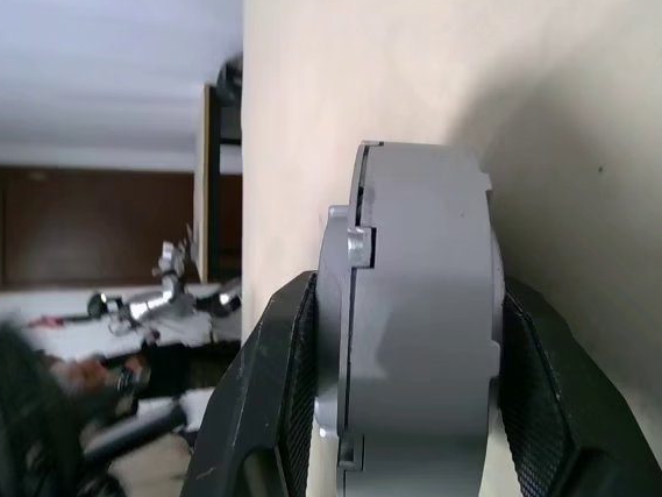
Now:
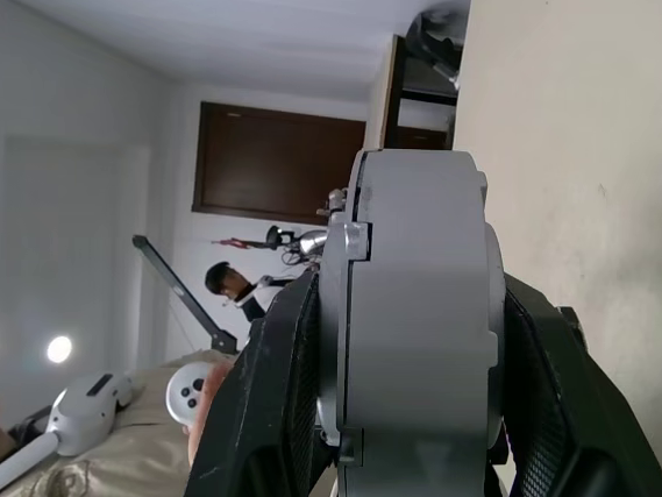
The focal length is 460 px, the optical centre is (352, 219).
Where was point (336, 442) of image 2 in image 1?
on the gripper
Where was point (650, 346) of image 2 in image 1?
hidden
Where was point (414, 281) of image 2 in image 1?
moved
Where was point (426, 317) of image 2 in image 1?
moved
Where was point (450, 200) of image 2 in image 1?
moved
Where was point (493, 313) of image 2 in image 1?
on the gripper
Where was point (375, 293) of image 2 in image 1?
moved
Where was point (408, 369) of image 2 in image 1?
moved
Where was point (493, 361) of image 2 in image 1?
on the gripper
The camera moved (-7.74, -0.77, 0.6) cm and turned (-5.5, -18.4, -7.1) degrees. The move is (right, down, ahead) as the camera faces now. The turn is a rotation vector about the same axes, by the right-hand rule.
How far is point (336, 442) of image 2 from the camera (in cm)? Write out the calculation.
Same point in image 1: it moves with the camera, so can't triangulate
Estimated depth ~ 7.9 cm
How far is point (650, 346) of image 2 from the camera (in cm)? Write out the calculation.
Same point in image 1: hidden, so can't triangulate
Estimated depth ~ 20.2 cm
